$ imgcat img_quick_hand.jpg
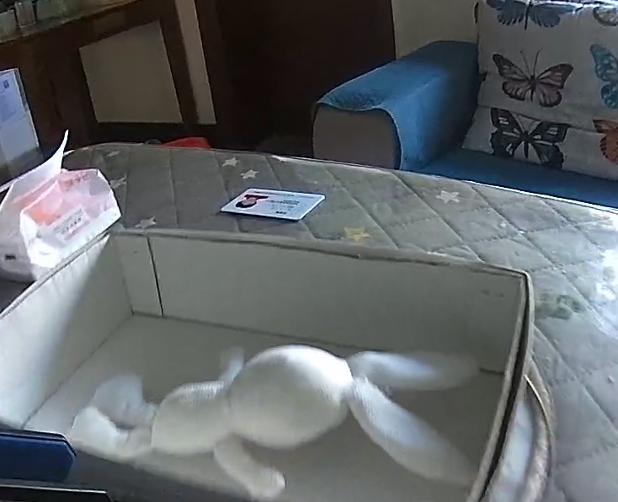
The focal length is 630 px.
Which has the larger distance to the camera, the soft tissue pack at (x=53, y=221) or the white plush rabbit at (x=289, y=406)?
soft tissue pack
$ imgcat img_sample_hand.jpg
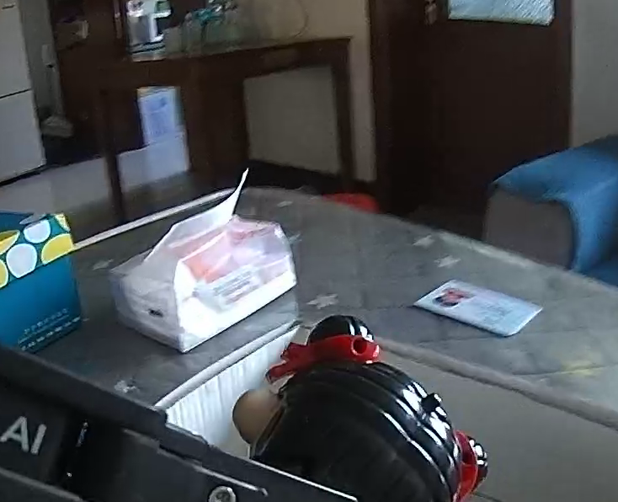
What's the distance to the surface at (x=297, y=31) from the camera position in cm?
268.6
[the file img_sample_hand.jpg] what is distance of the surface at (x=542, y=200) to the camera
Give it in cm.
118.5
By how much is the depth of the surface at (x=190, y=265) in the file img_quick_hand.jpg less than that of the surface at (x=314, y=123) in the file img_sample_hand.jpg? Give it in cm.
236.1
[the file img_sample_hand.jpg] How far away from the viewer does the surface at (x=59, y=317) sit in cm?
47.8
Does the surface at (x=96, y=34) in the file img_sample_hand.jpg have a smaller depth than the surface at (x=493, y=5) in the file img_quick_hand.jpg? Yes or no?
No.
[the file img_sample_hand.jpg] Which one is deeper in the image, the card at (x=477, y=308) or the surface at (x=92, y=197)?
surface at (x=92, y=197)
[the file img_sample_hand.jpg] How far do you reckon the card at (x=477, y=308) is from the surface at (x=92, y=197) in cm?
332.4
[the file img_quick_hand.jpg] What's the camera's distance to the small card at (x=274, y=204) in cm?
59.4
